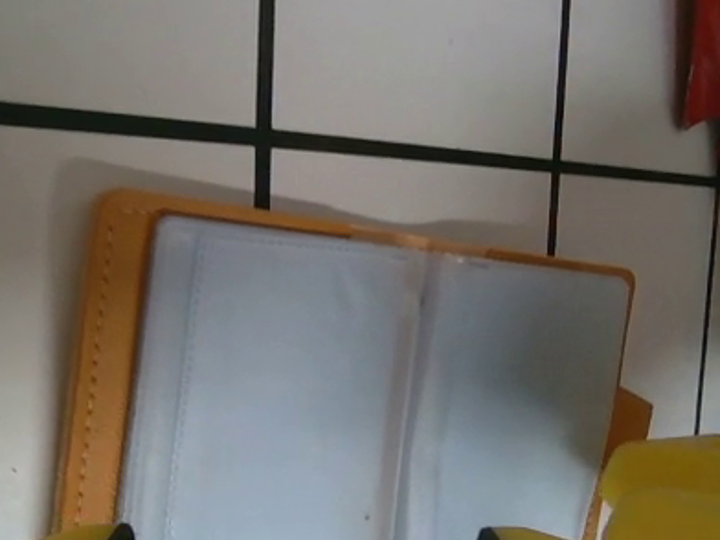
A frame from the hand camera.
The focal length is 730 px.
The depth of the spot at pixel (90, 427) is 0.123 metres.
The spot at pixel (243, 138) sits 0.145 metres from the camera.
Measured from the camera, the farther of the spot at pixel (149, 518) and the spot at pixel (452, 458) is the spot at pixel (452, 458).
Of the spot at pixel (210, 248) and the spot at pixel (529, 81), the one with the larger depth is the spot at pixel (529, 81).
distance from the spot at pixel (210, 248) to the spot at pixel (460, 191) is roughly 0.079 metres
The photo places the spot at pixel (460, 191) at a depth of 0.188 metres.
The distance of the spot at pixel (149, 518) from the spot at pixel (529, 81) is about 0.148 metres.
The straight-line distance between the spot at pixel (452, 458) and the spot at pixel (90, 427) is 0.090 metres.
